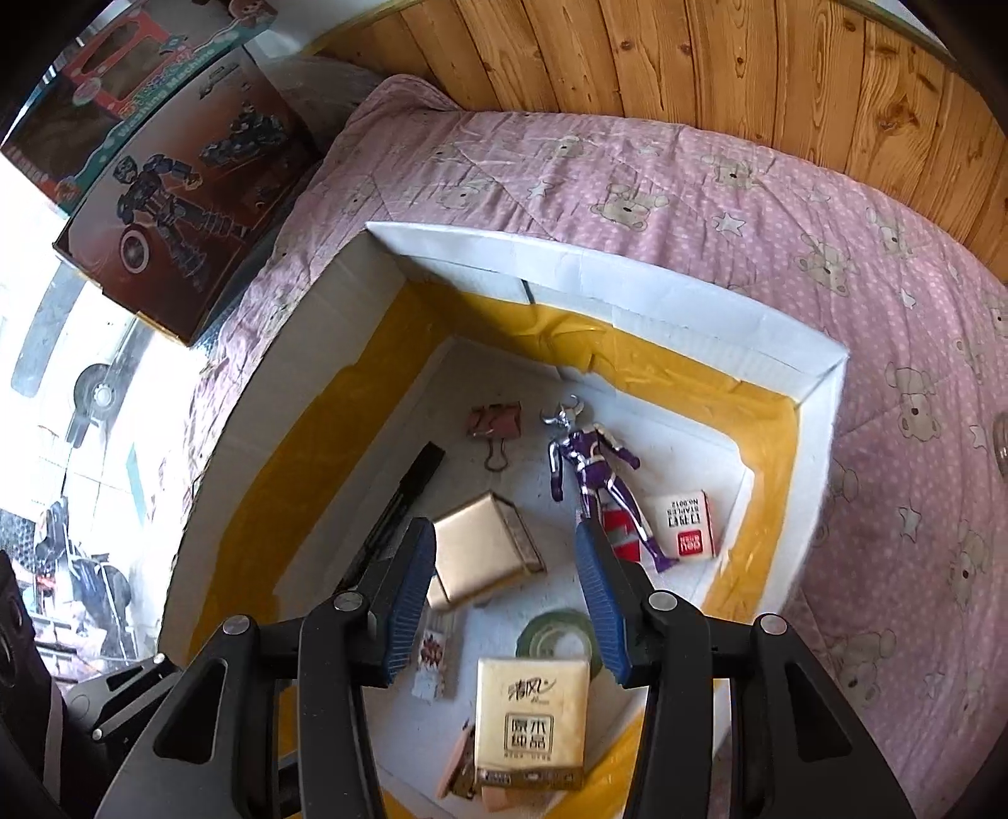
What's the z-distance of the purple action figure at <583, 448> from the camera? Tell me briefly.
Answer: Maybe 20.1 cm.
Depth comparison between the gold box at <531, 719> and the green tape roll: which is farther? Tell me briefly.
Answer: Probably the green tape roll.
